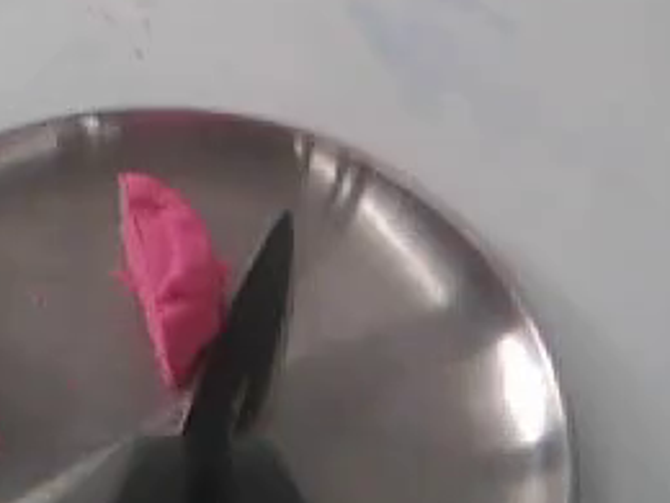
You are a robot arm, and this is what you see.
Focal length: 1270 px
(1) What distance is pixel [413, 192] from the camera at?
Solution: ~445 mm
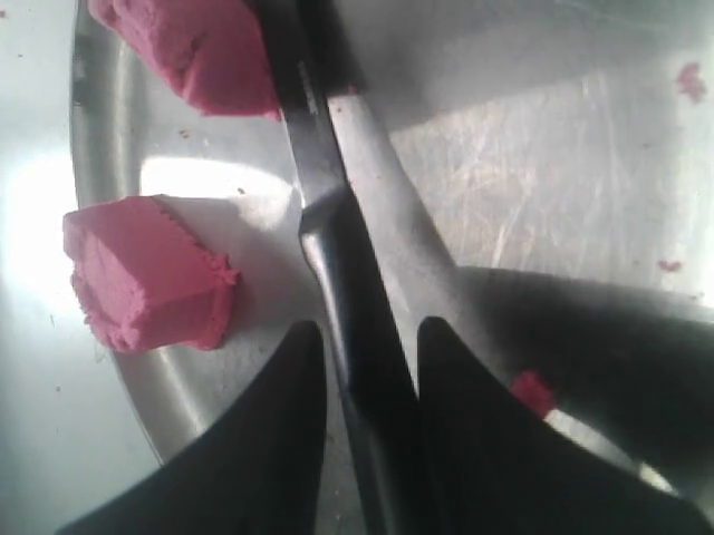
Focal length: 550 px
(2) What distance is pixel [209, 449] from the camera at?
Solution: ~70 mm
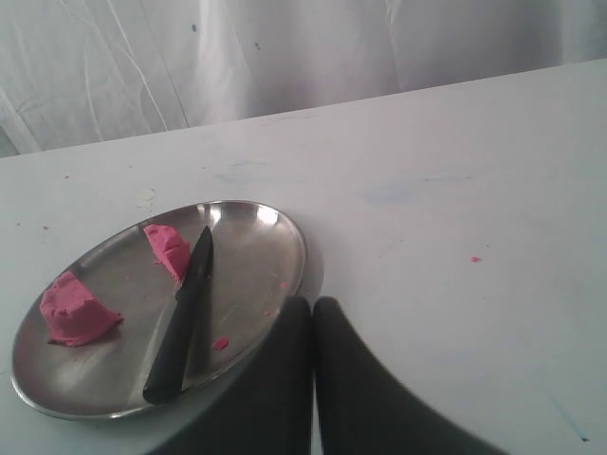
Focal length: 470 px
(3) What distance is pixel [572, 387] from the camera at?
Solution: ~256 mm
